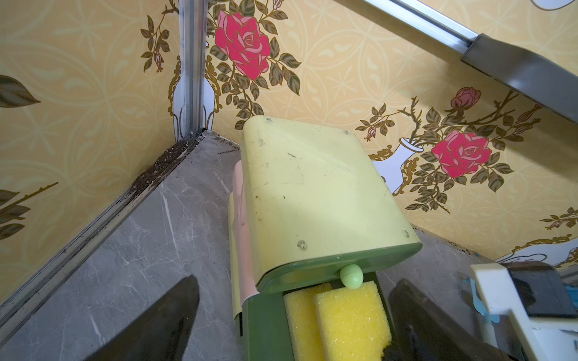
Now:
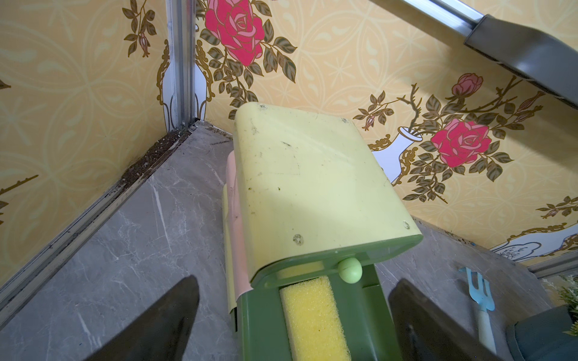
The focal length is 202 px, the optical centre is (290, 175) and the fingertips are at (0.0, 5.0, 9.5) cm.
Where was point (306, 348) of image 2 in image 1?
[309, 354]
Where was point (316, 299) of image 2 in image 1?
[319, 306]
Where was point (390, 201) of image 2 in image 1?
[391, 210]
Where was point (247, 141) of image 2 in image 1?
[254, 152]
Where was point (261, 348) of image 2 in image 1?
[265, 352]
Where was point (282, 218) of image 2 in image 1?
[287, 225]
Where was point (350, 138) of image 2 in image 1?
[352, 149]
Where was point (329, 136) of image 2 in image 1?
[331, 147]
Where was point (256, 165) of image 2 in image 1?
[263, 175]
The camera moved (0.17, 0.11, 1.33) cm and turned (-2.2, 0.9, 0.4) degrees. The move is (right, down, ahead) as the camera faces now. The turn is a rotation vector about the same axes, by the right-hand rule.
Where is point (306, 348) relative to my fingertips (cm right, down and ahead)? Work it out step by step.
In image 1: (309, 354)
Lens distortion: small
Corrected for the turn = (309, 354) rotated by (2.2, -0.9, -0.4) degrees = (306, 340)
Disparity in y = 340 - 348 = -8 px, too small to triangulate
Depth by eye ~ 23.6 cm
Right of the camera ~ 1.9 cm
Down from the camera ~ 19.1 cm
Offset = (right, down, depth) - fingertips = (1.9, 19.1, 23.6) - (0.0, 5.0, 9.5) = (1.9, 14.1, 14.1) cm
Would closing now pinch that exact spot? no
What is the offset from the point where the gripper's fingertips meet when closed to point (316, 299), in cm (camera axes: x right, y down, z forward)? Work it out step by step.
In image 1: (319, 306)
Lens distortion: small
Corrected for the turn = (319, 306) rotated by (2.2, -0.9, -0.4) degrees = (316, 295)
Disparity in y = 295 - 299 = -4 px, too small to triangulate
Depth by eye ~ 26.1 cm
Right of the camera ~ 3.3 cm
Down from the camera ~ 15.1 cm
Offset = (right, down, depth) - fingertips = (3.3, 15.1, 26.1) - (0.0, 5.0, 9.5) = (3.3, 10.1, 16.6) cm
Would closing now pinch that exact spot? no
